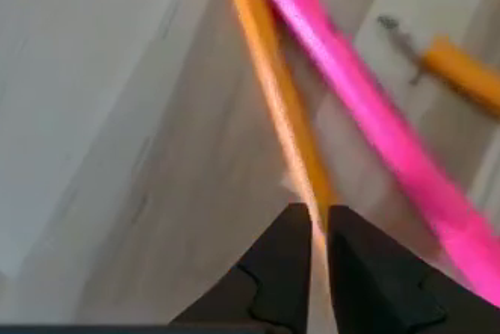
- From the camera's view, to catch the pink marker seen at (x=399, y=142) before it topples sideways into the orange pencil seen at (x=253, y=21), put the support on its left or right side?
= left
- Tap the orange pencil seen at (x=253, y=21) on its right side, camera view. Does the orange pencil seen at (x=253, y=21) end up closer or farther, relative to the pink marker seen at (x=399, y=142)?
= farther
